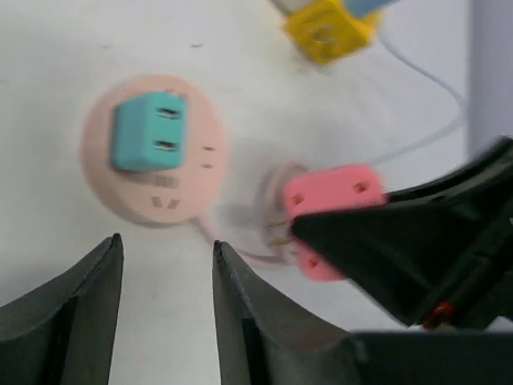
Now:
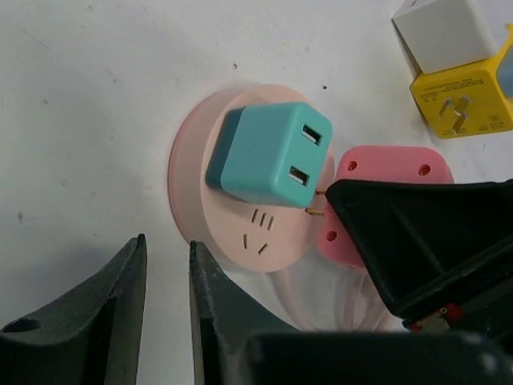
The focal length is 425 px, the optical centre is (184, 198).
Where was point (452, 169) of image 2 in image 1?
[344, 89]
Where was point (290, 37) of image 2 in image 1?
[153, 11]
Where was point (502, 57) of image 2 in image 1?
out of view
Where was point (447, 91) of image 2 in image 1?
[310, 24]
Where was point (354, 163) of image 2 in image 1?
moved
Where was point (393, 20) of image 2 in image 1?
out of view
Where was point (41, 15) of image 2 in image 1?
out of view
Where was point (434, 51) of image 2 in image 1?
out of view
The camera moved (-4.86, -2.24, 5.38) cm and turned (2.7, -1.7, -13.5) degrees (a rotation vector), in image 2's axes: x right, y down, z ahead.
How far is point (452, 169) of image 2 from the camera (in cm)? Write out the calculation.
In image 1: (344, 89)
Lens distortion: small
Without the rotation = (344, 89) rotated by (-2.7, 1.7, 13.5) degrees = (376, 150)
Shift in x = 376 - 452 = -76 px
Pixels from centre = 376 - 184 = 192 px
Depth = (focal length * move right - pixels from centre * move ahead) / shift = (425 * (-4.86) - 192 * 5.38) / (-76) = (-2065.5 - 1032.96) / (-76) = -3098.46 / (-76) = 40.8 cm
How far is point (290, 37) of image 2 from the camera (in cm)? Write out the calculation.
In image 1: (153, 11)
Lens distortion: small
Without the rotation = (153, 11) rotated by (-2.7, 1.7, 13.5) degrees = (207, 34)
Shift in x = 207 - 290 = -83 px
Pixels from centre = 207 - 184 = 23 px
Depth = (focal length * move right - pixels from centre * move ahead) / shift = (425 * (-4.86) - 23 * 5.38) / (-83) = (-2065.5 - 123.74) / (-83) = -2189.24 / (-83) = 26.4 cm
